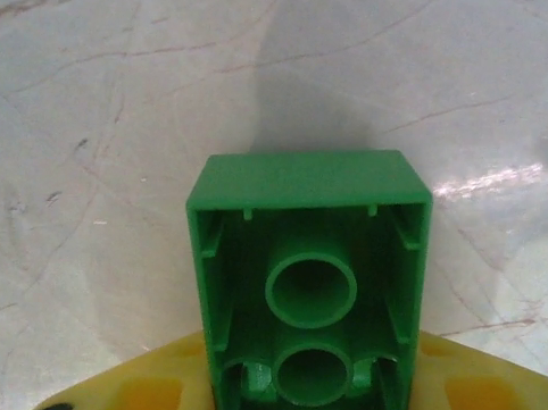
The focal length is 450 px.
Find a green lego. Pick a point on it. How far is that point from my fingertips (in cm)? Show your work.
Where the fingertips would meet: at (312, 354), depth ≈ 9.3 cm
Green lego: at (308, 241), depth ≈ 6.6 cm
Forward = object depth − fingertip depth = 6.6 − 9.3 = -2.7 cm
Right of the fingertips ≈ -0.1 cm
Down from the fingertips ≈ -2.7 cm
Straight-line distance = √(forward² + right² + down²) = √((-2.7)² + (-0.1)² + (-2.7)²) = 3.8 cm
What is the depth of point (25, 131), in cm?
7.3
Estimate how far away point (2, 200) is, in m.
0.078
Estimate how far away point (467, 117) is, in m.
0.078
